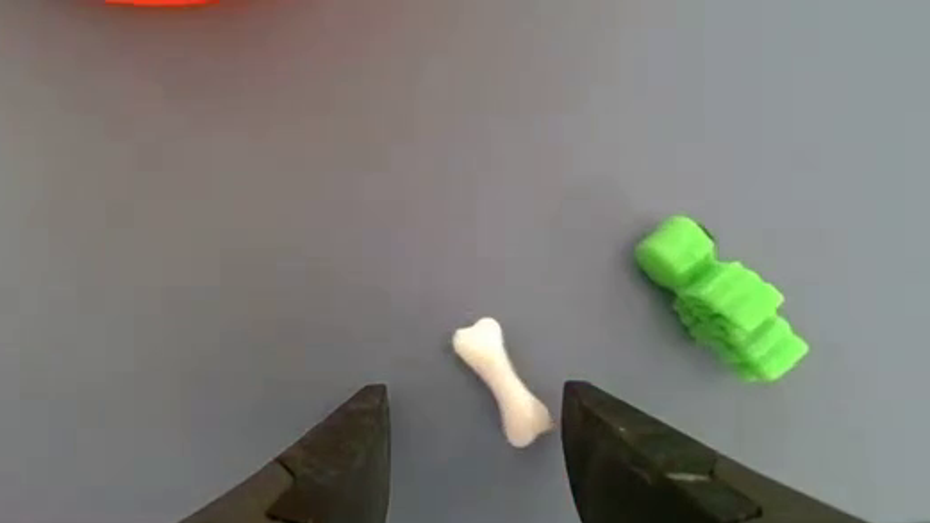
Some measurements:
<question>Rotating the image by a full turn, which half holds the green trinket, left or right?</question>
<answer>right</answer>
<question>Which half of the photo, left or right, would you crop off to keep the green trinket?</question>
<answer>left</answer>
